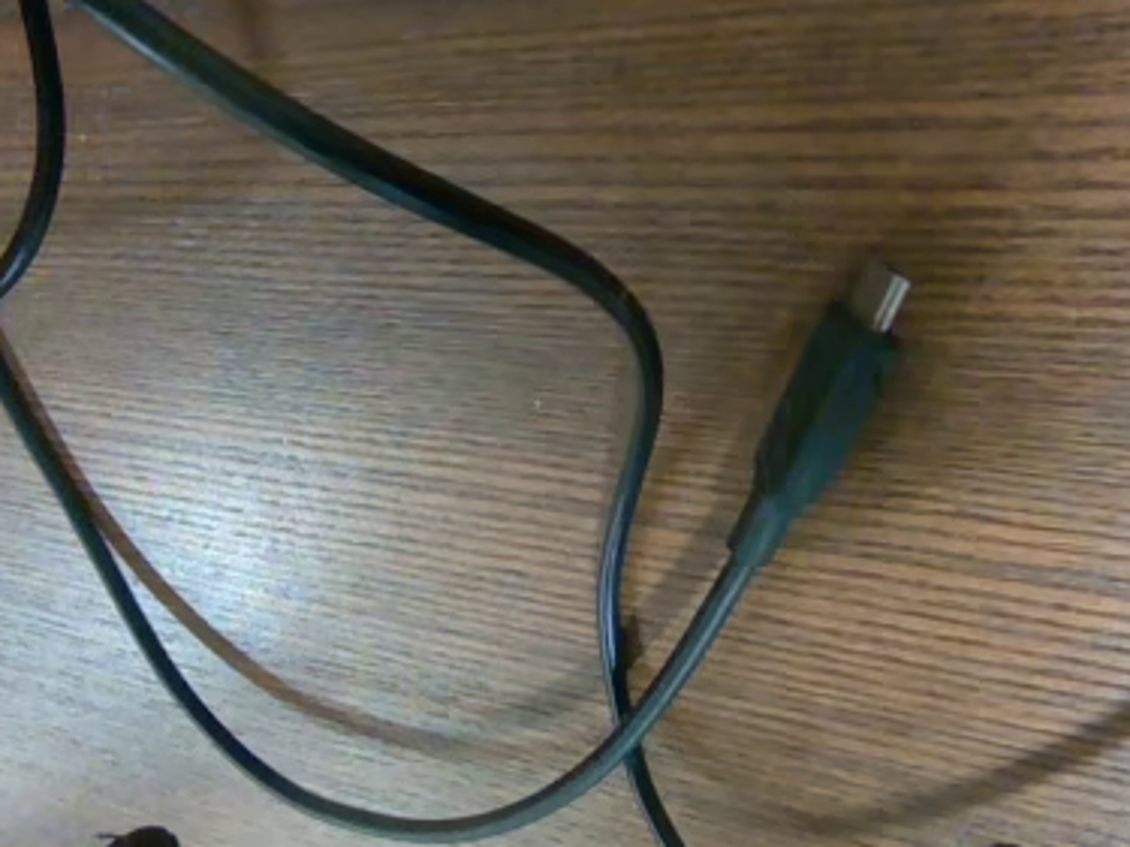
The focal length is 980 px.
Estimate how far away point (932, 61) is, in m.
0.11
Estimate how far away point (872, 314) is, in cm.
11.9
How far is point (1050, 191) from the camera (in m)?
0.11
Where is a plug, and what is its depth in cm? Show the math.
Position in the image: (812, 438)
Endpoints: (747, 565), (893, 271)
Apparent size = sqrt((893 - 747)^2 + (565 - 271)^2) = 328 px
Physical size: about 4.2 cm
Depth = focal length * physical size / apparent size = 980 * 4.2 / 328 = 12.5 cm
